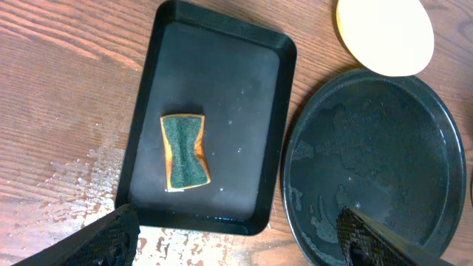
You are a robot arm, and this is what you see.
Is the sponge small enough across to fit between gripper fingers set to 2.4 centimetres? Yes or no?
No
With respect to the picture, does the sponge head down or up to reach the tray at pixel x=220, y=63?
Up
